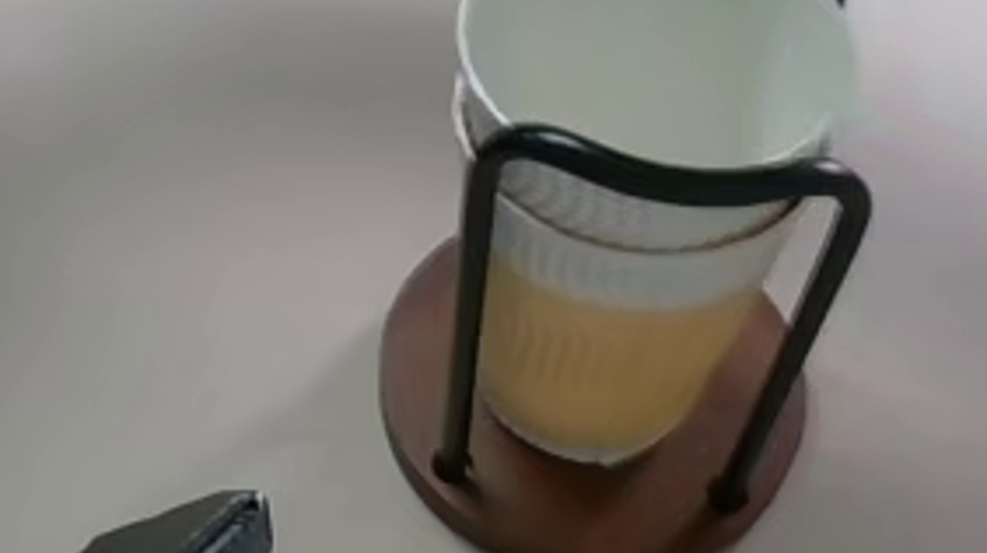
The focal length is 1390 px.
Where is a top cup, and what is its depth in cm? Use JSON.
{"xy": [663, 40], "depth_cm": 27.0}
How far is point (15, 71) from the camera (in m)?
0.391
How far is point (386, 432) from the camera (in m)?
0.322
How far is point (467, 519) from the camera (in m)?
0.306
